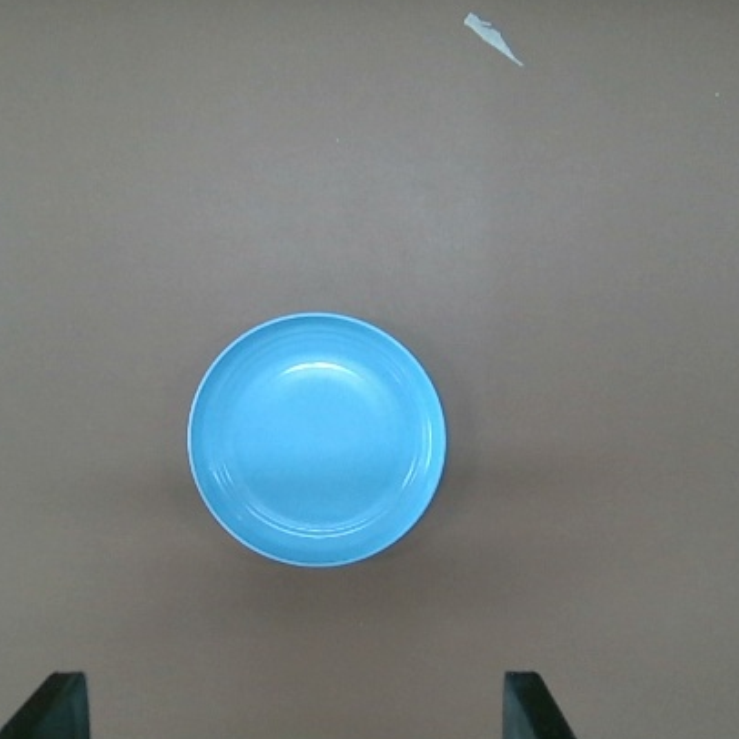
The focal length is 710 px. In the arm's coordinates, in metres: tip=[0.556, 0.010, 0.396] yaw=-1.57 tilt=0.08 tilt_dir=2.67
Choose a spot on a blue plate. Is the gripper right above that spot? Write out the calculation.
Blue plate: at (319, 426)
Where the gripper would land: (348, 418)
Gap right in the image ≈ -0.023 m
Gap up in the image ≈ -0.006 m
Image right, in the arm's axes = (cos(yaw), sin(yaw)) = (cos(-1.57), sin(-1.57)) = (0.001, -1.000)
Image up, in the arm's axes = (-sin(yaw), cos(yaw)) = (1.000, 0.001)
Move = gap right · image right + gap up · image up = -0.023 · (0.001, -1.000) + (-0.006) · (1.000, 0.001) = (-0.006, 0.023) m
Goal = tip + move = (0.556, 0.010) + (-0.006, 0.023) = (0.550, 0.033) m
Distance to move = √((-0.006)² + 0.023²) = 0.024 m
Lined up (within 0.02 m)? 0.024 ≥ 0.02, so no
